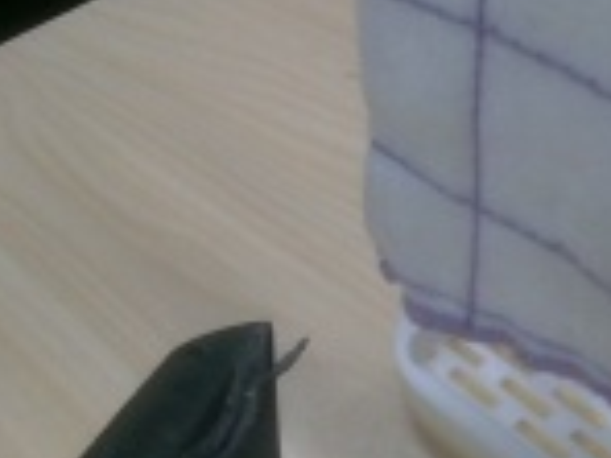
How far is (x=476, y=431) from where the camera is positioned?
0.270 metres

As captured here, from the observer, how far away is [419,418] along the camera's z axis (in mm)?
305

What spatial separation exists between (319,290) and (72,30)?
266mm

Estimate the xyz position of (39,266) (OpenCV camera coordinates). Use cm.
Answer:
(-11.0, 1.7, 40.4)

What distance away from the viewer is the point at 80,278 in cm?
39.3

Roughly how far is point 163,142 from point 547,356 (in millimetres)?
279

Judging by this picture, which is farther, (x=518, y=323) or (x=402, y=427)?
(x=402, y=427)

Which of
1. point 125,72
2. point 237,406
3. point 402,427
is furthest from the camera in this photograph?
point 125,72

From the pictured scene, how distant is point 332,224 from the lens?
388 mm

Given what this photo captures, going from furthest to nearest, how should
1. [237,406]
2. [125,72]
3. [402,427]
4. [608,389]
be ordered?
[125,72], [402,427], [608,389], [237,406]

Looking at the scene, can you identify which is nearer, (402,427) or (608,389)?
(608,389)

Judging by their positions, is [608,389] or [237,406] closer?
[237,406]

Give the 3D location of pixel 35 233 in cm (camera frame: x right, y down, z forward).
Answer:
(-11.6, 0.3, 42.1)

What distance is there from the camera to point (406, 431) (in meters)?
0.303

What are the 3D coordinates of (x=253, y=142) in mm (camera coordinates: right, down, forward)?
(-22, -40, 443)

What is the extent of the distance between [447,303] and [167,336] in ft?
0.514

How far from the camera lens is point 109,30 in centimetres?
54.1

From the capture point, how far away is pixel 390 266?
24.3cm

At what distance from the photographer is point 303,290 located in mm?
363

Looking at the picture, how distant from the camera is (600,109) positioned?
0.166m

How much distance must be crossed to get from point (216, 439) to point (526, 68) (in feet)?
0.401

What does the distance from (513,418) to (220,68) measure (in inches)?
10.97

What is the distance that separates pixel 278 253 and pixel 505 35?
0.216 meters
